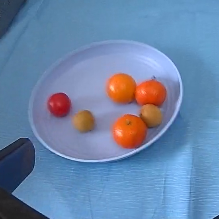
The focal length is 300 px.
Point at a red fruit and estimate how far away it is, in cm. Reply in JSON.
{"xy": [59, 104], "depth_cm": 36.9}
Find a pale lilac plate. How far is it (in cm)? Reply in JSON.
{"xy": [95, 56], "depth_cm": 43.5}
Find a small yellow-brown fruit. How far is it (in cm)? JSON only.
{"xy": [83, 121], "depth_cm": 34.7}
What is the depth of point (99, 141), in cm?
34.1
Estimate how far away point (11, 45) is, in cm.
50.0
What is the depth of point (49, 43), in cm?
49.4
